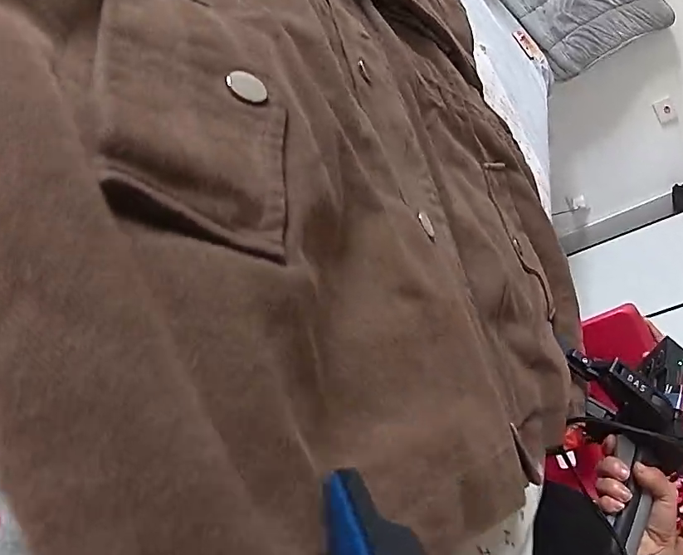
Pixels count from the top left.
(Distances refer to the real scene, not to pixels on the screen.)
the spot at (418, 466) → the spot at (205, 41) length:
6 inches
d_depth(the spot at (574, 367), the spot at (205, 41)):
11 inches
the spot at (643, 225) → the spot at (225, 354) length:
87 inches
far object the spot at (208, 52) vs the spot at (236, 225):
The spot at (208, 52)
